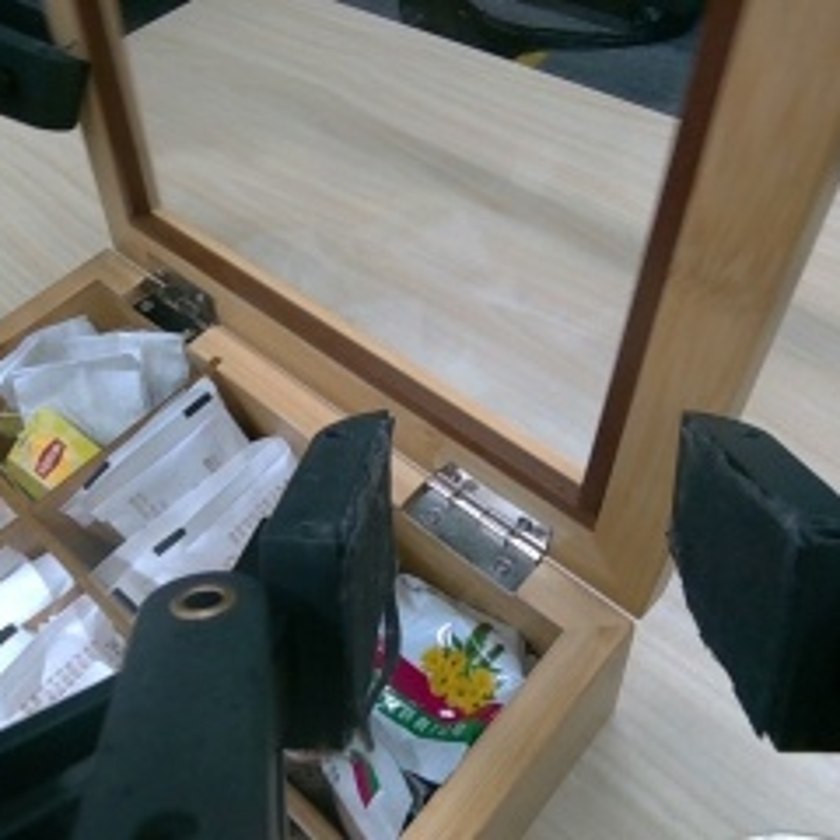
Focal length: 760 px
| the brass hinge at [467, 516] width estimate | 18 millimetres |
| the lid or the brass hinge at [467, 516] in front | the brass hinge |
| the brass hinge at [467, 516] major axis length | 37 millimetres |
